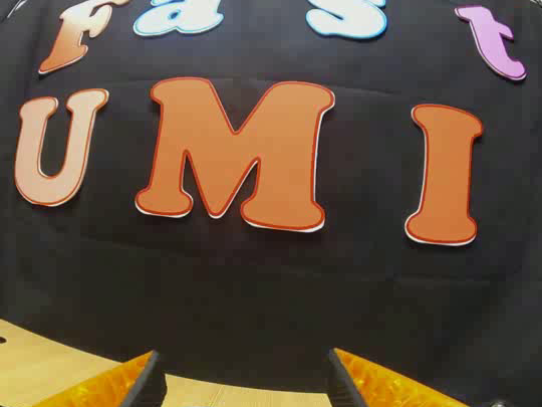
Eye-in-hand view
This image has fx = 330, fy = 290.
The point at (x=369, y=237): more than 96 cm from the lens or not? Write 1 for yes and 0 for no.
0
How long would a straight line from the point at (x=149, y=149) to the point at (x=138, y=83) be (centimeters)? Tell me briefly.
18.1 cm or so.
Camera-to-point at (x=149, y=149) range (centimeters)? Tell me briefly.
It's 62.2 cm away.
